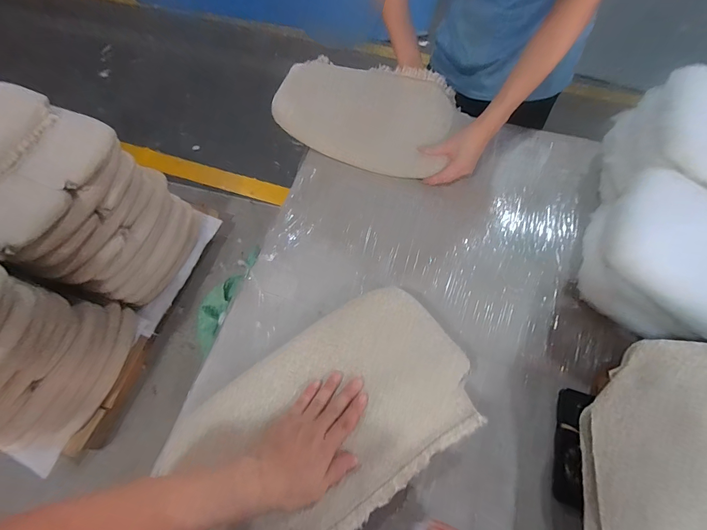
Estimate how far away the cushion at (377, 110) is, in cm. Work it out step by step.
Endpoints: (272, 97), (453, 128)
Physical size ≈ 41.2 cm
Apparent size = sqrt((453 - 272)^2 + (128 - 97)^2) = 184 px
Focal length ≈ 350 px
Distance = focal length * physical size / apparent size = 350 * 41.2 / 184 = 78.4 cm
